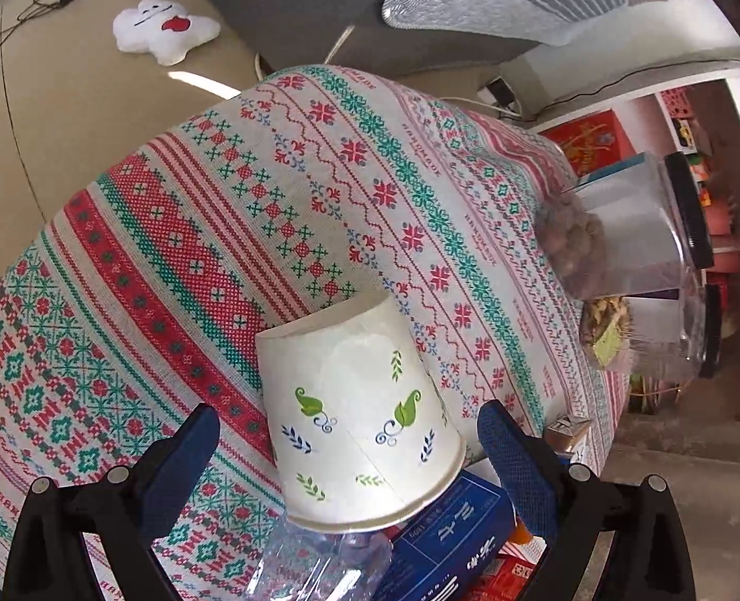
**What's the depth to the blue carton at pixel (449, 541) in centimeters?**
14.6 centimeters

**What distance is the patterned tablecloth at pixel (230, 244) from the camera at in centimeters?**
12.4 centimeters

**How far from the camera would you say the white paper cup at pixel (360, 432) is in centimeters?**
9.8 centimeters

